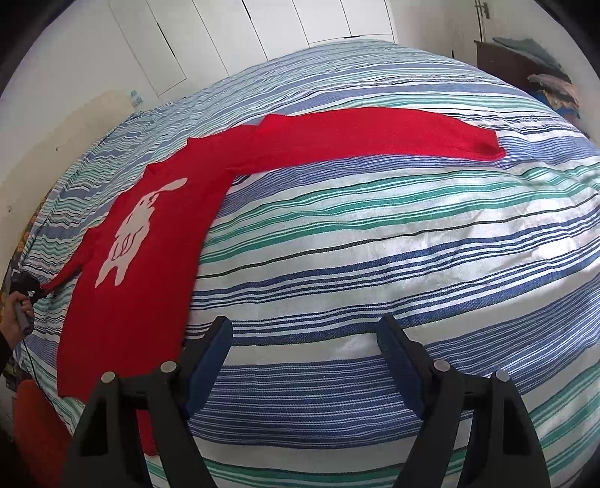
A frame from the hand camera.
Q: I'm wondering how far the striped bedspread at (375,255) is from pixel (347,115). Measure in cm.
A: Approximately 21.8 cm
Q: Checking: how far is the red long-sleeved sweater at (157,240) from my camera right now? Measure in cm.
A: Approximately 23.8 cm
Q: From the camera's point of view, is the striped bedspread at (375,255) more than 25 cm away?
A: No
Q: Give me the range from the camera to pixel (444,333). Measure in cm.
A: Approximately 10.2 cm
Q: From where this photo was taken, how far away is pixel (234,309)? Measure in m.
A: Approximately 0.150 m
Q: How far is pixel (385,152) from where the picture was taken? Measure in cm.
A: Approximately 19.8 cm
